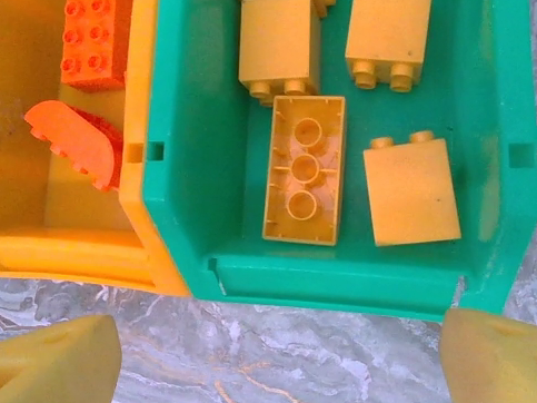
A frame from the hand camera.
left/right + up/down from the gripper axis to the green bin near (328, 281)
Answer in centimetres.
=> The gripper should go 1.9cm to the right and 3.6cm down.
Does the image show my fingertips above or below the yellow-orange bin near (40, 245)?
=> The fingertips appear below the yellow-orange bin near (40, 245) in the image.
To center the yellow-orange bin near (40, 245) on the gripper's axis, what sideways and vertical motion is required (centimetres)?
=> It's 10.8cm to the left and 4.4cm down.
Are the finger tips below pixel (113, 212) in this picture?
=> Yes.
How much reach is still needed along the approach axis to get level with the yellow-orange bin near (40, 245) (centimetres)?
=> 9.5cm or so.
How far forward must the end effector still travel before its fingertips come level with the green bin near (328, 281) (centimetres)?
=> Approximately 6.1cm.
